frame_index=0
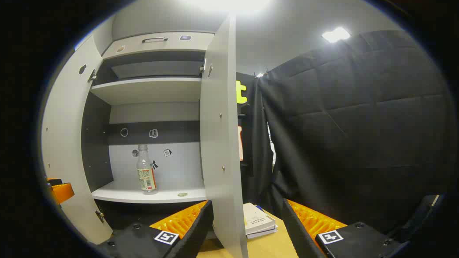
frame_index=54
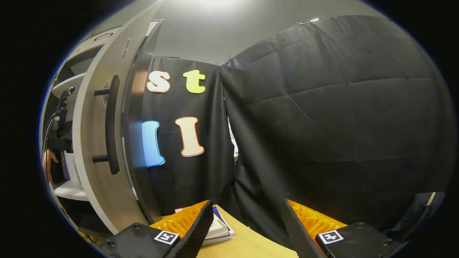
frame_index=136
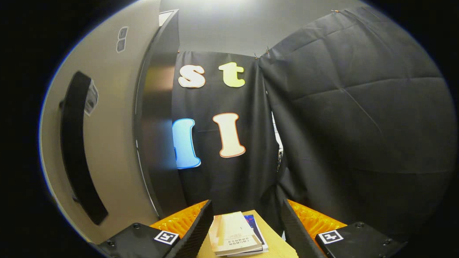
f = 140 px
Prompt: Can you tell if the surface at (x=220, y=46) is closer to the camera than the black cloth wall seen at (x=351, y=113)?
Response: Nope.

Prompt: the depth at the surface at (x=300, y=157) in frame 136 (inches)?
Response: Roughly 26.6 in.

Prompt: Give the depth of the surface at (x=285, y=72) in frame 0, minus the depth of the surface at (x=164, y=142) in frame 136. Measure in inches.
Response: 23.4 in.

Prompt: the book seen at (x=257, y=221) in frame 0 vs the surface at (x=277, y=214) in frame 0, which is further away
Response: The surface at (x=277, y=214) in frame 0.

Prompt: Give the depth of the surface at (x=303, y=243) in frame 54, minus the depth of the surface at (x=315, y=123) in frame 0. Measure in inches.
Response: -26.8 in.

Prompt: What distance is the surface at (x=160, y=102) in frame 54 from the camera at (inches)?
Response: Roughly 35.0 in.

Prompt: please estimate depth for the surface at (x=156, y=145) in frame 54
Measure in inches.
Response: Roughly 29.3 in.

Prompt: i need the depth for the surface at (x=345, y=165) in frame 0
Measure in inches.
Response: Roughly 21.0 in.

